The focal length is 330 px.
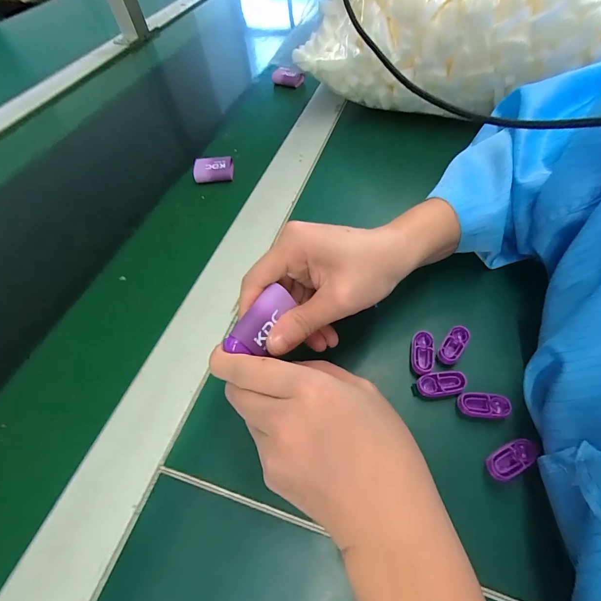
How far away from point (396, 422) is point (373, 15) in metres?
0.395

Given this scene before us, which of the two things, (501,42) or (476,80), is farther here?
(476,80)

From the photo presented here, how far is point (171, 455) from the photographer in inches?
8.99

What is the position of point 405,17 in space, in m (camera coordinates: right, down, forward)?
(0.108, -0.290, 0.316)

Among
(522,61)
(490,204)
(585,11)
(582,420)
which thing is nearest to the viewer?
(582,420)

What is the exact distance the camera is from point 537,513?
202 millimetres

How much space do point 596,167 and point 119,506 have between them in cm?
36.7

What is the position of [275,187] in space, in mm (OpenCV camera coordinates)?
(-28, -129, 368)

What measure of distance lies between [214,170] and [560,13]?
0.364 meters

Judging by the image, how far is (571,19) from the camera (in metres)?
0.268

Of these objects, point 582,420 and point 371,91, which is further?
point 371,91

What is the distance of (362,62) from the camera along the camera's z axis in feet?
1.163

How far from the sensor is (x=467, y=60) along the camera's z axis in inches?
12.63

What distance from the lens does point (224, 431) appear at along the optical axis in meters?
0.236

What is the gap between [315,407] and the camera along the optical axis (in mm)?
160

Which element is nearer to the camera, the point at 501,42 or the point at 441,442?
the point at 441,442

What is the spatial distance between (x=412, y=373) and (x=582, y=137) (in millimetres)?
195

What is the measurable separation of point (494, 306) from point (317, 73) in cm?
32.7

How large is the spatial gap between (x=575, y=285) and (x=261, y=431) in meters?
0.215

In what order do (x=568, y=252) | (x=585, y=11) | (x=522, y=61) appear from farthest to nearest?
(x=522, y=61) → (x=585, y=11) → (x=568, y=252)

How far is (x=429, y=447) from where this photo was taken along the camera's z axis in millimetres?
225

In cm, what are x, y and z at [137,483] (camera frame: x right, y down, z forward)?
(-10.2, 11.4, 22.0)

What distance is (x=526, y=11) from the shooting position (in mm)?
275
